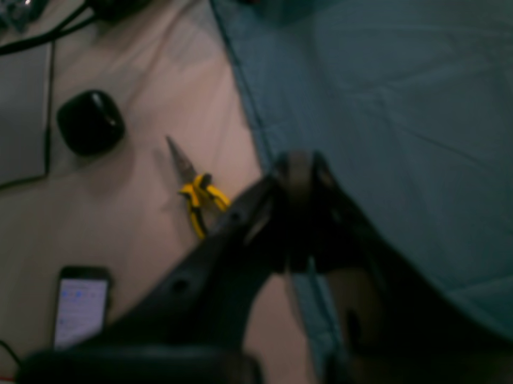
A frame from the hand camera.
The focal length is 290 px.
> To pick up the small black pod seen at 91,122, how wide is it across?
I'd estimate 7.6 centimetres.
> depth of the small black pod seen at 91,122
37.5 centimetres or so.
> The phone seen at 81,304 is how far from the small black pod seen at 91,122?
Approximately 24.1 centimetres.
